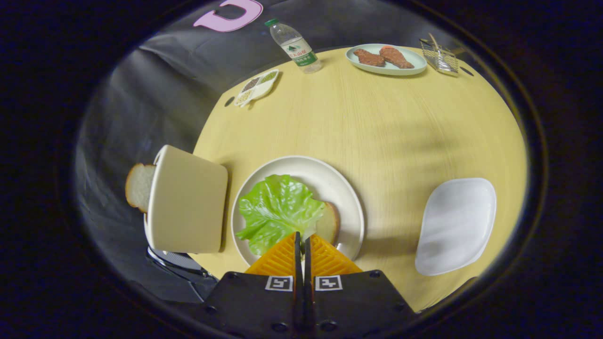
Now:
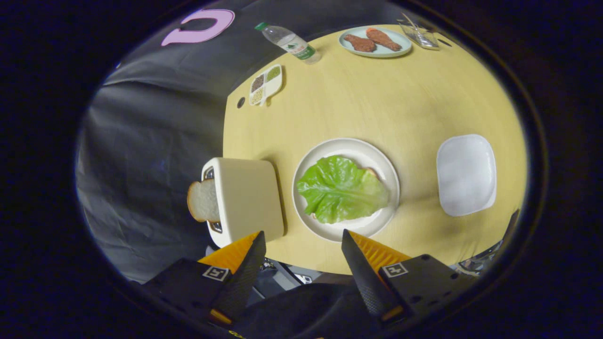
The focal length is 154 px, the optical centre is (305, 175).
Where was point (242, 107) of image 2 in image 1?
[228, 106]
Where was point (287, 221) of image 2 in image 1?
[225, 238]
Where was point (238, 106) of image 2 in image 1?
[225, 105]
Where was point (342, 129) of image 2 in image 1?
[311, 147]
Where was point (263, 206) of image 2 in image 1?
[198, 215]
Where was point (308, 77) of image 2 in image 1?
[299, 86]
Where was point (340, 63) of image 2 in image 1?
[339, 76]
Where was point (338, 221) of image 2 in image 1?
hidden
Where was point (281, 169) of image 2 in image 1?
[235, 179]
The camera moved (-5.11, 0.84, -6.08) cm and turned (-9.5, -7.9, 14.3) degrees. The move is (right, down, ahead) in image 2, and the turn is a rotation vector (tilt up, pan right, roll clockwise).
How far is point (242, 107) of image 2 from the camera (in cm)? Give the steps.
Same point in image 1: (228, 106)
Lens distortion: too large to triangulate
Estimated depth ≈ 53.6 cm
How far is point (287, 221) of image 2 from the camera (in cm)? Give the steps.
Same point in image 1: (225, 238)
Lens distortion: too large to triangulate
Estimated depth ≈ 39.5 cm
